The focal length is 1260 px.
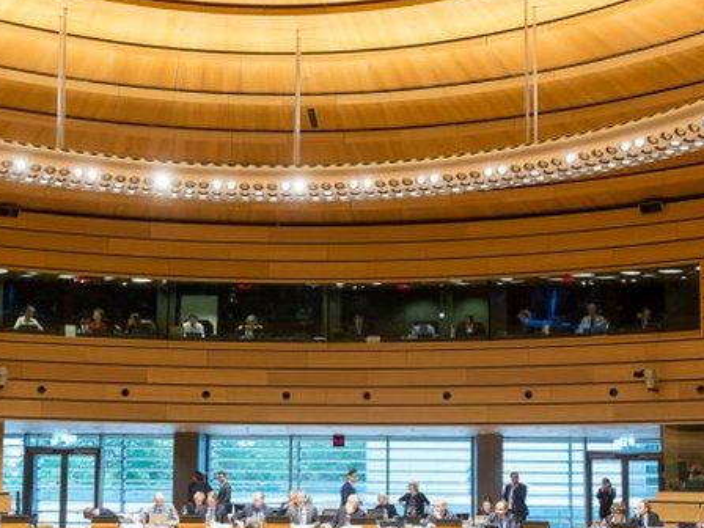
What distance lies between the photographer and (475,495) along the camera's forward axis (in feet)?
62.1

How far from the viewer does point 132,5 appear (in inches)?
463

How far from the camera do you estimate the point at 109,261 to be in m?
17.8

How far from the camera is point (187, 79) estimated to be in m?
14.3

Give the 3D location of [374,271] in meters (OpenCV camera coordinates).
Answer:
(0.33, 0.10, 18.33)

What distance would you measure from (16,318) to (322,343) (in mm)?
4344

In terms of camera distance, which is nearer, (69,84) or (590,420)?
(69,84)

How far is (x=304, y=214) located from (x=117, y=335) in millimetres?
3186

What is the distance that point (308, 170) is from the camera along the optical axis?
40.5ft

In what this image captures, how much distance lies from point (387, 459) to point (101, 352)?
192 inches

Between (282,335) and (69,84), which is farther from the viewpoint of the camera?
(282,335)

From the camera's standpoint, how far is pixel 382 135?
16278mm

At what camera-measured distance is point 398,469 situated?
19.5m

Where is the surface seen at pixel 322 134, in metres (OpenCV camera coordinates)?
(-0.38, -1.69, 16.43)

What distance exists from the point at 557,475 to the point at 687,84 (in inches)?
286

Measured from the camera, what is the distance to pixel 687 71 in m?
13.6

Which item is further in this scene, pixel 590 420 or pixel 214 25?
pixel 590 420

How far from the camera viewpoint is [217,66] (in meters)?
14.0

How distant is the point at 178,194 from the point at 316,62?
237 centimetres

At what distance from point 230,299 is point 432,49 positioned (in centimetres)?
624

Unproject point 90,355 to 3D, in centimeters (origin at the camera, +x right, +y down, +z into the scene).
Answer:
(-367, 129, 1750)
